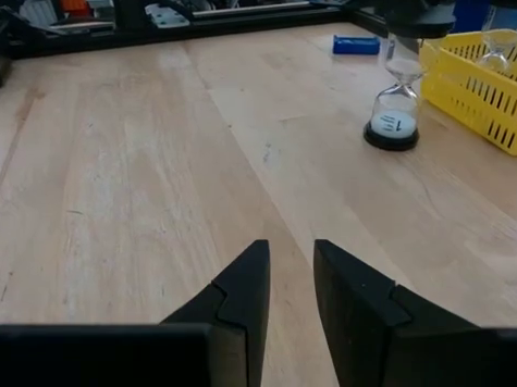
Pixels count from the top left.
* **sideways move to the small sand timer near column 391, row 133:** right: 9.8 cm
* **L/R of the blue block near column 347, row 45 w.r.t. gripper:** right
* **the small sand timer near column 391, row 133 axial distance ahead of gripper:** 19.2 cm
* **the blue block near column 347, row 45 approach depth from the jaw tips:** 42.3 cm
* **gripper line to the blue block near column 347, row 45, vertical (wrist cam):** up: 7.3 cm
